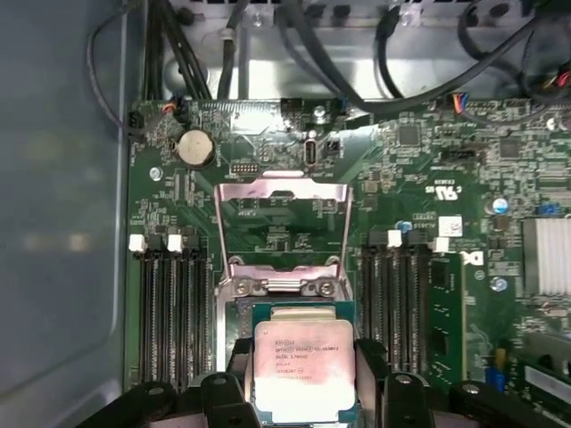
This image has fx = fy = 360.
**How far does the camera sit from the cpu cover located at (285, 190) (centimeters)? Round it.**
20 cm.

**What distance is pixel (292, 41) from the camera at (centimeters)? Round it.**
22 cm.

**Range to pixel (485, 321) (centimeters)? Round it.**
20 cm.

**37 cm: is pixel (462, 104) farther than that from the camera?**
No.

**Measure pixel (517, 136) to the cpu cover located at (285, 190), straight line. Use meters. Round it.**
0.14 m.

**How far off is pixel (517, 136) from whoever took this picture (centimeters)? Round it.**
20 cm.

